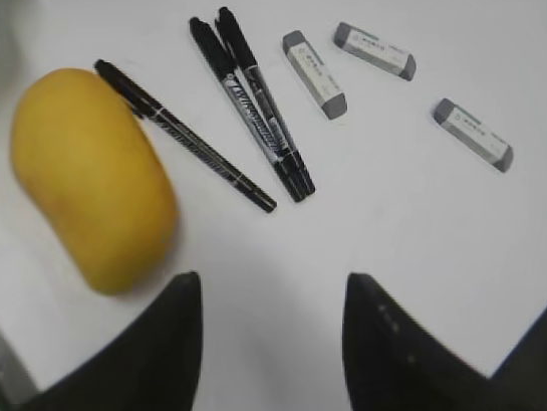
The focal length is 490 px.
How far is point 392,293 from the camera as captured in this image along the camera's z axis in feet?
0.99

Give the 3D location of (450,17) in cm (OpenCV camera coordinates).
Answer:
(13.6, -14.5, 37.9)

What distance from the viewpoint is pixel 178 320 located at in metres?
0.10

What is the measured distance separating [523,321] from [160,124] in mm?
254

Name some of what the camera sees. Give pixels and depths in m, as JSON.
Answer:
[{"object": "mango", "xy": [91, 190], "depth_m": 0.224}]

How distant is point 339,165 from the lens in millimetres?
318

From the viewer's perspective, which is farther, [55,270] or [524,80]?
[524,80]

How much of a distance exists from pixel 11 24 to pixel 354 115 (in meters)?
0.22

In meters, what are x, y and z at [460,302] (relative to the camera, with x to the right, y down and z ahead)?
(0.113, 0.059, 0.310)

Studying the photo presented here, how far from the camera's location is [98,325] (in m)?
0.26

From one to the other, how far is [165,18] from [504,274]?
0.900 feet

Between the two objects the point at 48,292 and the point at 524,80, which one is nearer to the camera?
the point at 48,292

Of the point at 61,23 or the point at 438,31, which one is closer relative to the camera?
the point at 61,23

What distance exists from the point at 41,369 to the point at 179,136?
5.61 inches

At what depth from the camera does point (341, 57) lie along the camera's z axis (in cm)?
34.4

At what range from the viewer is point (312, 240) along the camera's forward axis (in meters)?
0.30

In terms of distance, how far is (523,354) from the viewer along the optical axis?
0.31 m

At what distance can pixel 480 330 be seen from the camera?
308 mm
